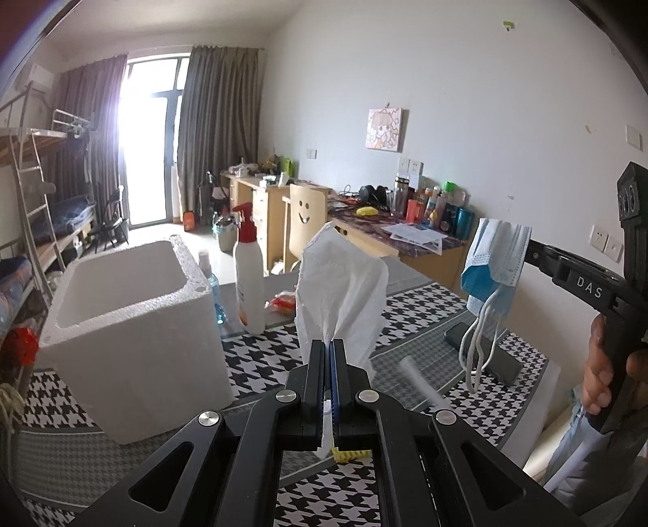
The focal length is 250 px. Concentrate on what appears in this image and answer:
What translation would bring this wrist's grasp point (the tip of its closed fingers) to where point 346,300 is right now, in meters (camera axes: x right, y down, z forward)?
(0.012, -0.024, 0.014)

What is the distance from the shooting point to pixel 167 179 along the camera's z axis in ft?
9.41

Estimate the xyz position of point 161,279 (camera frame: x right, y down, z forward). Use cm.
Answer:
(-22.1, -0.4, 28.4)

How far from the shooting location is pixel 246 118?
9.647ft

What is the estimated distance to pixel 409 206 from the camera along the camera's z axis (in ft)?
3.92

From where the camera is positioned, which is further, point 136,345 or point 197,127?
point 197,127

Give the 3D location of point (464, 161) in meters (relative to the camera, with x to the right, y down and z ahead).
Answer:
(0.707, -0.613, 1.023)

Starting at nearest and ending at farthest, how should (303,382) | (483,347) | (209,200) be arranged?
(303,382) < (483,347) < (209,200)

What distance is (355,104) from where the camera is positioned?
4.990 feet

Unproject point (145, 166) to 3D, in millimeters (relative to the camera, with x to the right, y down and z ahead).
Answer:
(-2577, -1646, 2579)

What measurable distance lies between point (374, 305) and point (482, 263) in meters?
0.08

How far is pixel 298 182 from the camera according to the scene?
2.20 metres

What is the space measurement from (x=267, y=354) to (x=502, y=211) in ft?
3.84

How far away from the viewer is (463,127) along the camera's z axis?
0.96m

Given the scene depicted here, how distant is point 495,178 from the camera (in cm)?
91.1

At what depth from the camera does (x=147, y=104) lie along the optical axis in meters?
2.12

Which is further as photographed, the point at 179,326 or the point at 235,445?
the point at 179,326

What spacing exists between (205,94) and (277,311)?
12.102 ft

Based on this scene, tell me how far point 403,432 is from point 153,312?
7.08 inches

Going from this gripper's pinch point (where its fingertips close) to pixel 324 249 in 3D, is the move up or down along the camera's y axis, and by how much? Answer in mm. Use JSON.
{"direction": "up", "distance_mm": 57}

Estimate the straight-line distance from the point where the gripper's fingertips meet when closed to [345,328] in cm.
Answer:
1.5

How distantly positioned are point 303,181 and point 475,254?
2319 millimetres

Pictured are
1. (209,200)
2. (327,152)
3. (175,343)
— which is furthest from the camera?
(209,200)

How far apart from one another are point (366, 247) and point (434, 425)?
3.017 feet

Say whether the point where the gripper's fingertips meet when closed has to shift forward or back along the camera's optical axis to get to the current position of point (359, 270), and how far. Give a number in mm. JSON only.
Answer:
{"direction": "forward", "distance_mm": 24}

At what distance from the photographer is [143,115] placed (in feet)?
7.15

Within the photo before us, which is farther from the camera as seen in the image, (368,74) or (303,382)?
(368,74)
